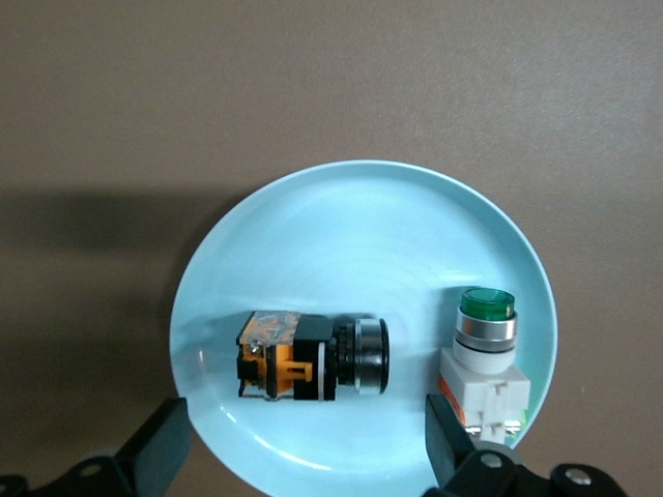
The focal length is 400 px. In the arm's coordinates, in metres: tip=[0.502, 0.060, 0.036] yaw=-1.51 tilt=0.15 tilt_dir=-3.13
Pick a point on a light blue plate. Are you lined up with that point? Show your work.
Light blue plate: at (387, 240)
Spot straight below the gripper: (311, 387)
Offset right in the image: about 0.038 m
Offset up in the image: about 0.058 m
Image right, in the arm's axes = (cos(yaw), sin(yaw)) = (cos(-1.51), sin(-1.51)) = (0.061, -0.998)
Image up, in the arm's axes = (-sin(yaw), cos(yaw)) = (0.998, 0.061)
Move = offset right * image right + offset up * image up = 0.038 * (0.061, -0.998) + 0.058 * (0.998, 0.061) = (0.060, -0.034) m
Goal = tip + move = (0.502, 0.060) + (0.060, -0.034) = (0.562, 0.026) m
Distance to move = sqrt(0.060^2 + (-0.034)^2) = 0.069 m
Lined up (within 0.02 m)? 0.069 >= 0.02, so no
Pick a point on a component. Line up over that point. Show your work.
Component: at (295, 354)
Spot straight below the gripper: (311, 387)
Offset right in the image: about -0.006 m
Offset up in the image: about 0.015 m
Image right, in the arm's axes = (cos(yaw), sin(yaw)) = (cos(-1.51), sin(-1.51)) = (0.061, -0.998)
Image up, in the arm's axes = (-sin(yaw), cos(yaw)) = (0.998, 0.061)
Move = offset right * image right + offset up * image up = -0.006 * (0.061, -0.998) + 0.015 * (0.998, 0.061) = (0.015, 0.007) m
Goal = tip + move = (0.502, 0.060) + (0.015, 0.007) = (0.517, 0.067) m
Distance to move = sqrt(0.015^2 + 0.007^2) = 0.017 m
Lined up already (within 0.02 m)? 0.017 < 0.02, so yes
